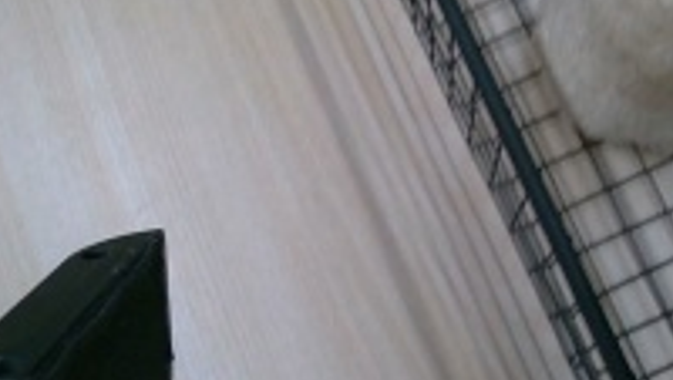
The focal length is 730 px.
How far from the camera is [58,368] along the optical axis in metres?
0.07

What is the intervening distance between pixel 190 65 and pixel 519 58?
0.335 ft

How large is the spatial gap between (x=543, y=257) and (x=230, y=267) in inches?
3.61

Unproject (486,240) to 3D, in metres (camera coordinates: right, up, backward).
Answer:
(0.043, -0.015, -0.210)

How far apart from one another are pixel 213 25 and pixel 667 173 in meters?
0.14

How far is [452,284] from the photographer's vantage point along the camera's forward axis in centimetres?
20.9

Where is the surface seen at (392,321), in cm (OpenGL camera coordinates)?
(1.6, -3.8, -20.9)

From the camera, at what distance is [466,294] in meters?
0.21

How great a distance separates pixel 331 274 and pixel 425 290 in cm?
2.8

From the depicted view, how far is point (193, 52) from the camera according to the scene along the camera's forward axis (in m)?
0.23

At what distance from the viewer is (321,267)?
215 mm

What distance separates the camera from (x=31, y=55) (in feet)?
0.80

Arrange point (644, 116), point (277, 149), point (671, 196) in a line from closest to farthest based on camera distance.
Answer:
point (644, 116), point (671, 196), point (277, 149)

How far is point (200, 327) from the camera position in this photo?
0.713ft

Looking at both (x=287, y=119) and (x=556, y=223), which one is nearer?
(x=556, y=223)

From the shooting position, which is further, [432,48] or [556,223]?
[432,48]

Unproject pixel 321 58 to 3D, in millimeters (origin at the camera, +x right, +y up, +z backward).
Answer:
(-4, 40, -228)

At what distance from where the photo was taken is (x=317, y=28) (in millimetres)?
230

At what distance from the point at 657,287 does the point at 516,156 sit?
0.09 metres

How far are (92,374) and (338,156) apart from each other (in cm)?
15.2

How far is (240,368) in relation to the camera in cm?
21.3

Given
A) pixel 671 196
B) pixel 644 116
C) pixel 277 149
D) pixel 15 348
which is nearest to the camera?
pixel 15 348

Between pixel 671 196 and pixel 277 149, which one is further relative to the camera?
pixel 277 149
